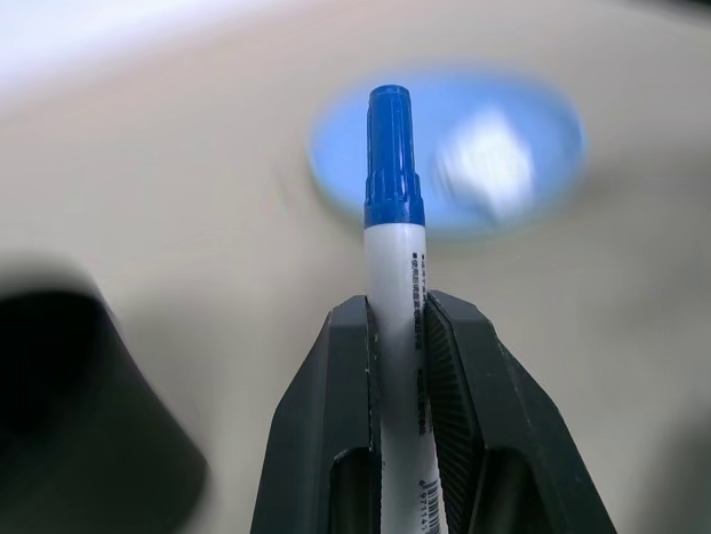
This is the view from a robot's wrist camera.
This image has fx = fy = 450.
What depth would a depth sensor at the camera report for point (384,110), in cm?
About 10.3 cm.
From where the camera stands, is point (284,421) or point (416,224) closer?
Point (284,421).
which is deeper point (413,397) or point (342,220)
Point (342,220).
